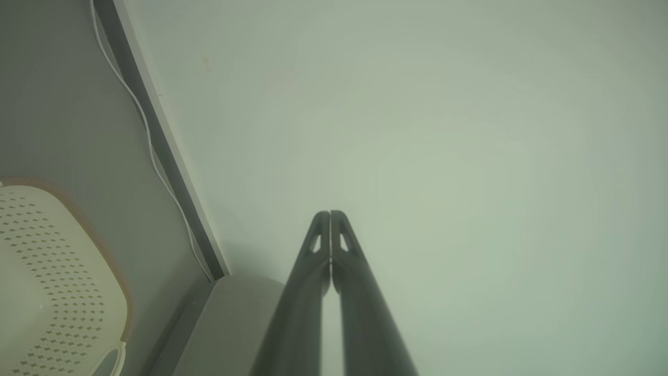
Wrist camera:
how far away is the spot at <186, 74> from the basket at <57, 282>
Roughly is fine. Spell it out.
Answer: four hundred ninety-nine millimetres
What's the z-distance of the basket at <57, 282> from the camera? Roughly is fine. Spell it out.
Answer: three hundred eighty-seven millimetres
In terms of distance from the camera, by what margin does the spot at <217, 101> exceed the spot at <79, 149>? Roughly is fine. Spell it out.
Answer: one hundred forty-six millimetres
